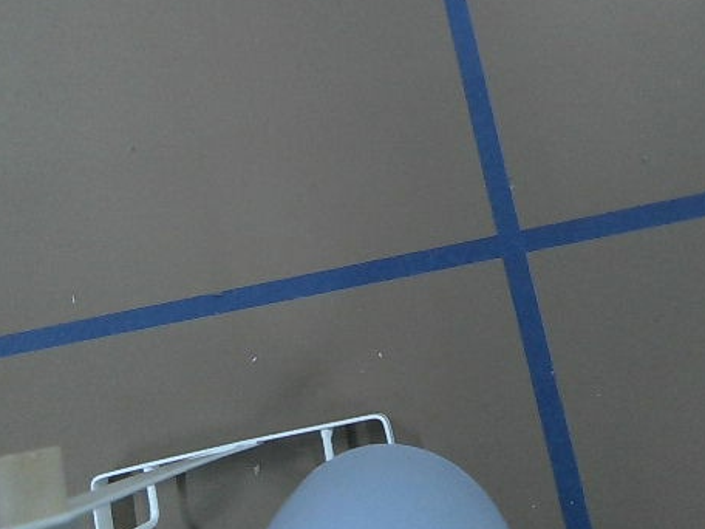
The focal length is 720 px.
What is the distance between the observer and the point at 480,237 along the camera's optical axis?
0.32 meters

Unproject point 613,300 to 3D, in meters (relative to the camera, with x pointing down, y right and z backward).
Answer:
(0.015, 0.109, -0.305)

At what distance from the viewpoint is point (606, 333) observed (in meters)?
0.30

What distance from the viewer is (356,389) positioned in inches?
12.35

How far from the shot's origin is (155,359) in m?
0.33

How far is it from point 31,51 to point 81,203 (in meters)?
0.09

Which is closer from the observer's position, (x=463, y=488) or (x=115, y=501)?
(x=463, y=488)

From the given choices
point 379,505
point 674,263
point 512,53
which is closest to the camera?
point 379,505

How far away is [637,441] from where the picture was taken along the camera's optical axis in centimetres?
29.6

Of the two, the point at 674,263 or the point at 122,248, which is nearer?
the point at 674,263

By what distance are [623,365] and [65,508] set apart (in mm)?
229

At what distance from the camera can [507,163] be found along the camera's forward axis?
32.0cm

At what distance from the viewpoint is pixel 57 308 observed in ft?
1.11

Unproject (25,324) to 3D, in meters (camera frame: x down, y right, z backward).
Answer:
(0.028, -0.156, -0.338)

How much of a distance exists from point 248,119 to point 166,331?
107mm

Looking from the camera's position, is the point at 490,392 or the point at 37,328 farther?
the point at 37,328

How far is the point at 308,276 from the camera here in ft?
1.06

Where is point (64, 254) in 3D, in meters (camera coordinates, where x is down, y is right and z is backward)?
(-0.005, -0.139, -0.341)

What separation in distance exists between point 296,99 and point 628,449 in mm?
210

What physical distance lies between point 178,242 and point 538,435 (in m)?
0.18

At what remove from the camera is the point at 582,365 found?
303 mm

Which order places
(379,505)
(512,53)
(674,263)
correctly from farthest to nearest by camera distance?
(512,53)
(674,263)
(379,505)

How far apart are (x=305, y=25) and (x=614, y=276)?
0.18 meters
